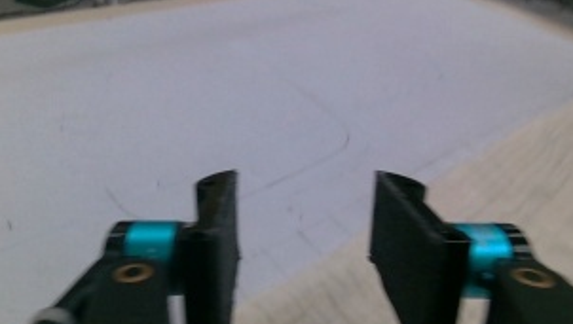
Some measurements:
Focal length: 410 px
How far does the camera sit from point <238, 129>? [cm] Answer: Roughly 24.4 centimetres from the viewpoint.
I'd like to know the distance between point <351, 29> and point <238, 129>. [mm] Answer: About 196 millimetres, straight-line.
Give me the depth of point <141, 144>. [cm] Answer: Approximately 22.2 centimetres.
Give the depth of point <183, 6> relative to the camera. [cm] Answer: The depth is 37.9 centimetres.
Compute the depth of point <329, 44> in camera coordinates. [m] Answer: 0.355 metres from the camera.
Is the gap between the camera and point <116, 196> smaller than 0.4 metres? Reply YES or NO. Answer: YES
